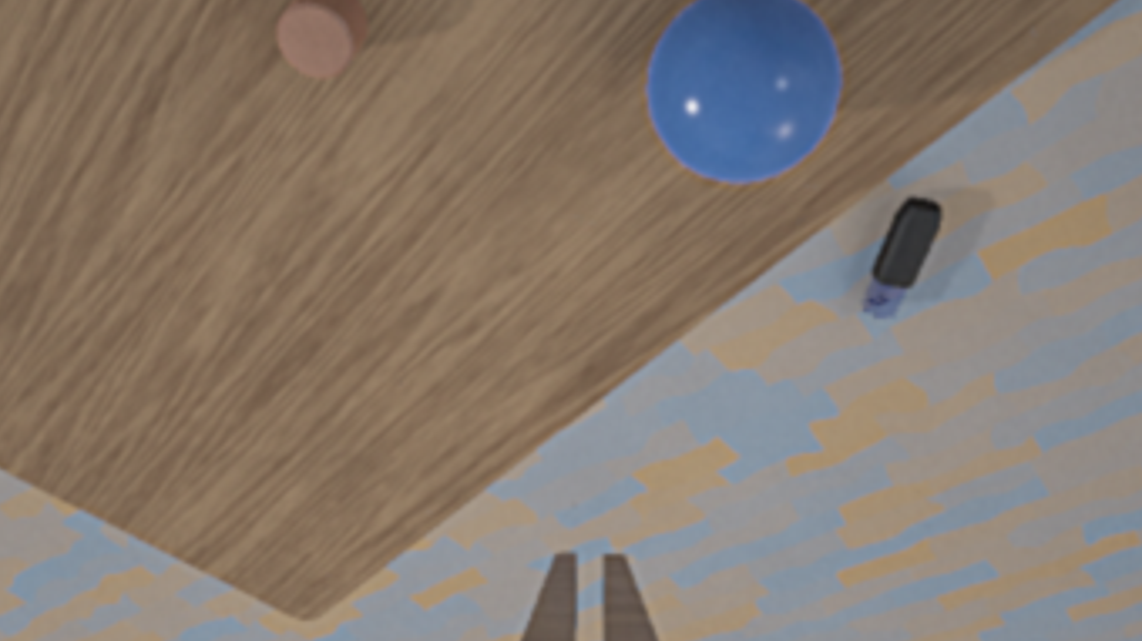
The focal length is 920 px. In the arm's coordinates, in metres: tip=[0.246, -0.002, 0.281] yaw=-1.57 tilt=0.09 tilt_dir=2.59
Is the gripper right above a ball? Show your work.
Ball: at (743, 82)
Spot straight below the gripper: (620, 49)
Gap right in the picture: about 0.034 m
Gap up in the picture: about 0.012 m, after correcting for the viewing angle (in raw pixels, the point is below the landing spot)
Picture right, in the arm's axes = (cos(yaw), sin(yaw)) = (cos(-1.57), sin(-1.57)) = (0.001, -1.000)
Picture up, in the arm's axes = (-sin(yaw), cos(yaw)) = (1.000, 0.001)
Move = gap right * picture right + gap up * picture up = 0.034 * (0.001, -1.000) + 0.012 * (1.000, 0.001) = (0.012, -0.034) m
New position = tip + move = (0.246, -0.002) + (0.012, -0.034) = (0.258, -0.036) m
Length of the move = sqrt(0.012^2 + (-0.034)^2) = 0.036 m
Lined up (within 0.02 m)? 0.036 >= 0.02, so no
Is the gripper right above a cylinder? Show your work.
Cylinder: at (324, 31)
Spot straight below the gripper: (620, 49)
Gap right in the picture: about -0.090 m
Gap up in the picture: about 0.013 m
Picture right, in the arm's axes = (cos(yaw), sin(yaw)) = (cos(-1.57), sin(-1.57)) = (0.001, -1.000)
Picture up, in the arm's axes = (-sin(yaw), cos(yaw)) = (1.000, 0.001)
Move = gap right * picture right + gap up * picture up = -0.090 * (0.001, -1.000) + 0.013 * (1.000, 0.001) = (0.013, 0.090) m
New position = tip + move = (0.246, -0.002) + (0.013, 0.090) = (0.259, 0.088) m
Length of the move = sqrt(0.013^2 + 0.090^2) = 0.091 m
Lined up (within 0.02 m)? 0.091 >= 0.02, so no
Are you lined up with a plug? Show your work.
Plug: at (901, 256)
Spot straight below the gripper: (620, 49)
Gap right in the picture: about 0.103 m
Gap up in the picture: about -0.069 m
Picture right, in the arm's axes = (cos(yaw), sin(yaw)) = (cos(-1.57), sin(-1.57)) = (0.001, -1.000)
Picture up, in the arm's axes = (-sin(yaw), cos(yaw)) = (1.000, 0.001)
Move = gap right * picture right + gap up * picture up = 0.103 * (0.001, -1.000) + (-0.069) * (1.000, 0.001) = (-0.069, -0.103) m
New position = tip + move = (0.246, -0.002) + (-0.069, -0.103) = (0.177, -0.105) m
Length of the move = sqrt((-0.069)^2 + (-0.103)^2) = 0.124 m
Lined up (within 0.02 m)? 0.124 >= 0.02, so no
